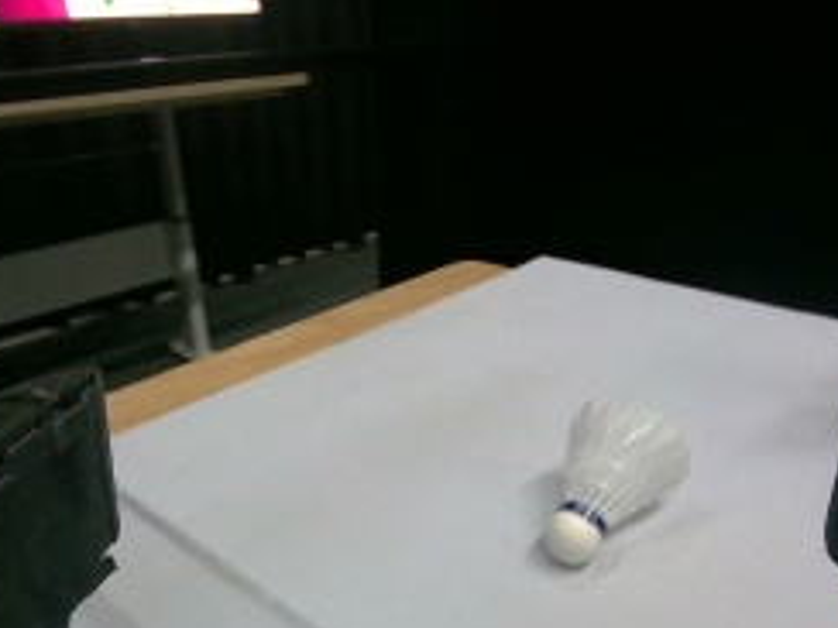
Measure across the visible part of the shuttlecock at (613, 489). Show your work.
Actual size ≈ 5.0 cm
Edge pixels: (565, 476), (661, 502)
Size in pixels = √((661 − 565)² + (502 − 476)²) = 99 px
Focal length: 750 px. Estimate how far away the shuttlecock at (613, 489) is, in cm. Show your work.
Distance from the camera = focal length × actual size ÷ size in pixels = 750 × 5.0 ÷ 99 = 37.9 cm
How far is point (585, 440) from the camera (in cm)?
36.5
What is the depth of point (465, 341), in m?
0.579
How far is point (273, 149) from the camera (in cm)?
251.3
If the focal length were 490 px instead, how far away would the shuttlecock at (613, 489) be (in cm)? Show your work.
Distance from the camera = focal length × actual size ÷ size in pixels = 490 × 5.0 ÷ 99 = 24.7 cm
